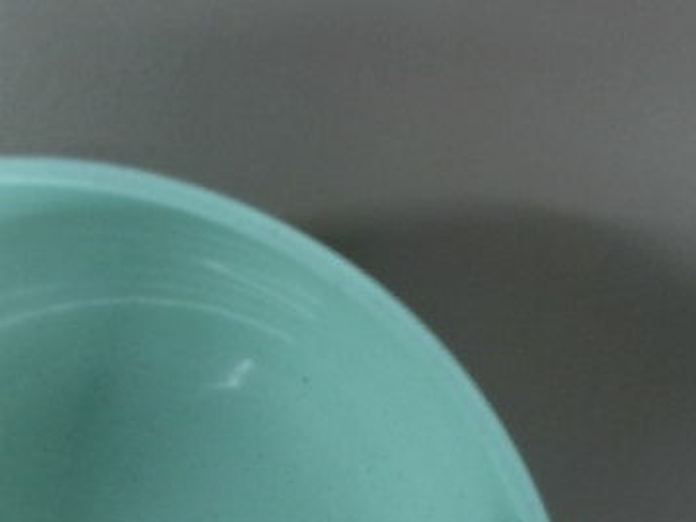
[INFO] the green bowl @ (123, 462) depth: 179 mm.
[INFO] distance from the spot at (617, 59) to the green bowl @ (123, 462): 122 mm.
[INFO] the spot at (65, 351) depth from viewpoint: 175 mm.
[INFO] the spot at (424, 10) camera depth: 172 mm.
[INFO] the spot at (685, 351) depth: 173 mm.
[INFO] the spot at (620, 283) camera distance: 173 mm.
